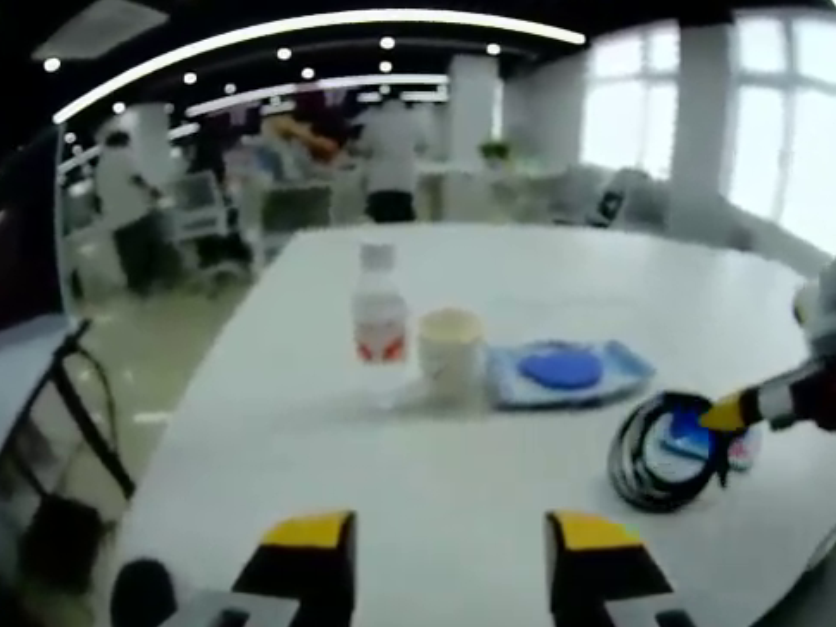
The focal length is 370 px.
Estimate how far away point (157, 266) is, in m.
2.50
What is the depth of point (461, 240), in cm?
94.1
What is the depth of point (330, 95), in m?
2.36
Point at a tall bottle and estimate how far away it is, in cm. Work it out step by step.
Position in the image: (381, 312)
Endpoints: (354, 324), (407, 324)
Size in pixels = 407 − 354 = 53 px
True size ≈ 5.0 cm
Depth = focal length × true size ÷ size in pixels = 370 × 5.0 ÷ 53 = 34.9 cm
